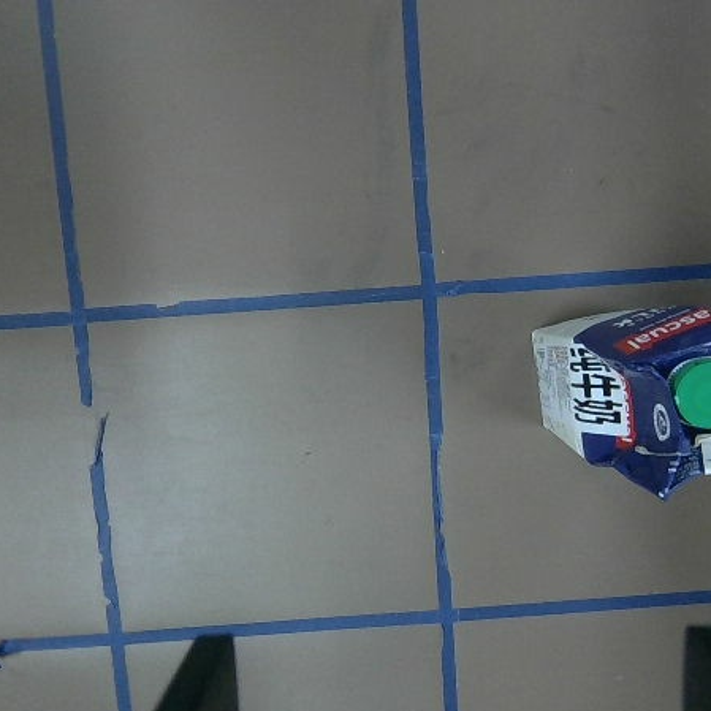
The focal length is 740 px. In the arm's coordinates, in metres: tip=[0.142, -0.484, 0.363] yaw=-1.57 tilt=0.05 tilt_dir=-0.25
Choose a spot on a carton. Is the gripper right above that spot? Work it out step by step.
Carton: pixel (653, 404)
Spot straight below the gripper: (413, 429)
Gap right in the picture ≈ 0.110 m
Gap up in the picture ≈ 0.032 m
Picture right, in the arm's axes = (cos(yaw), sin(yaw)) = (cos(-1.57), sin(-1.57)) = (0.001, -1.000)
Picture up, in the arm's axes = (-sin(yaw), cos(yaw)) = (1.000, 0.001)
Move = gap right × picture right + gap up × picture up = 0.110 × (0.001, -1.000) + 0.032 × (1.000, 0.001) = (0.032, -0.110) m
Goal = tip + move = (0.142, -0.484) + (0.032, -0.110) = (0.174, -0.594) m
Length of the move = √(0.032² + (-0.110)²) = 0.115 m
Lined up (within 0.02 m)? 0.115 ≥ 0.02, so no
